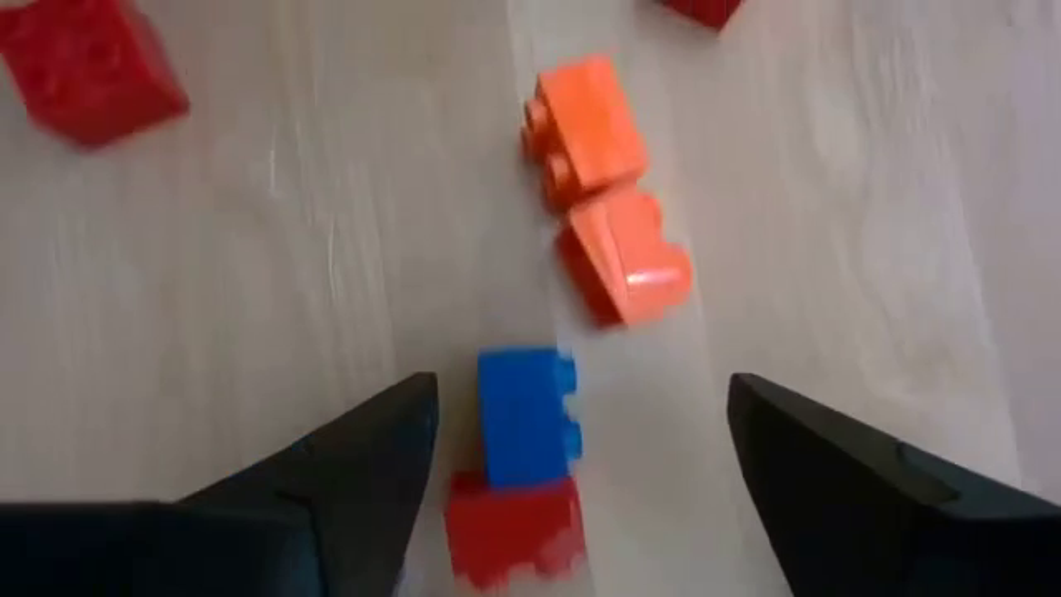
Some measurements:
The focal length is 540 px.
From this photo, how wide is the small blue plastic brick (inches)?
0.8 in.
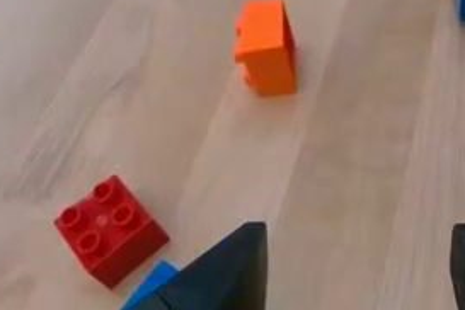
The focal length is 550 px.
From this photo, how wide is the red block near 113,227?
Options: 2.2 in | 1.2 in | 0.7 in | 0.4 in
1.2 in
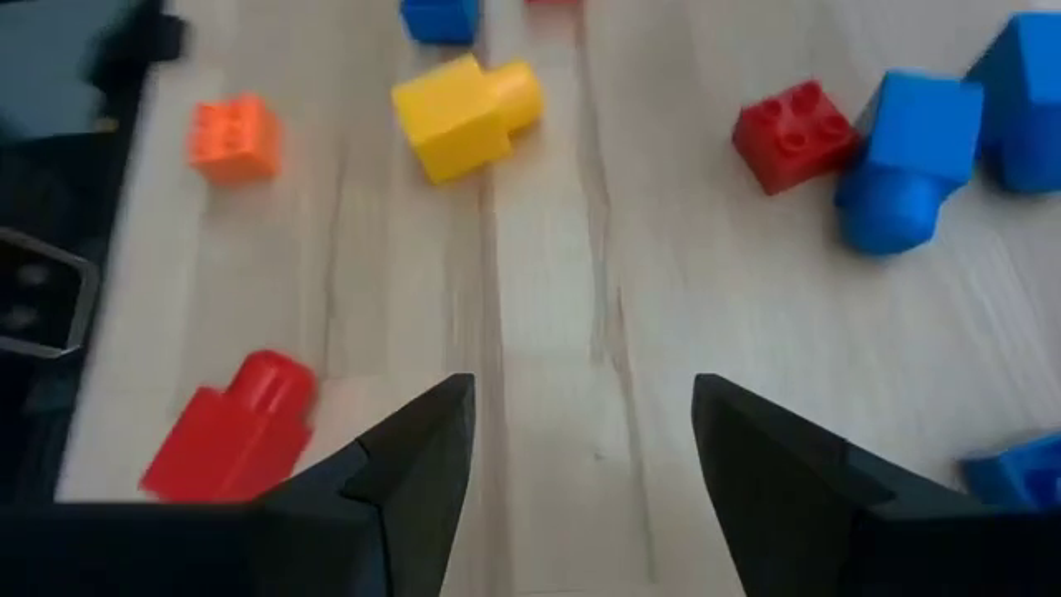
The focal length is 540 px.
From this photo, how wide is the yellow brick near 465,115?
Options: 1.0 in | 2.3 in | 1.6 in | 3.4 in
2.3 in
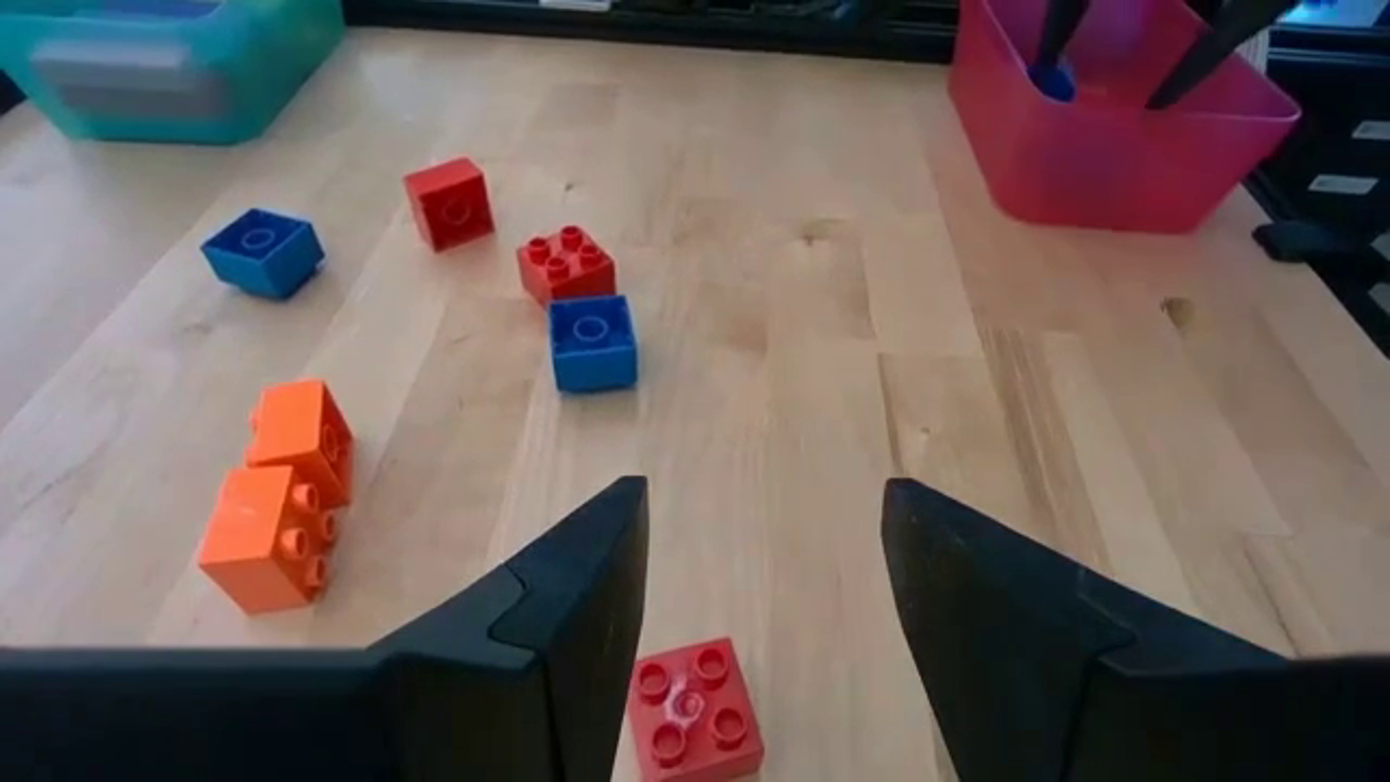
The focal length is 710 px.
From this photo, how wide is the blue cube?
Options: 2.1 in | 1.3 in | 3.6 in | 0.8 in
1.3 in
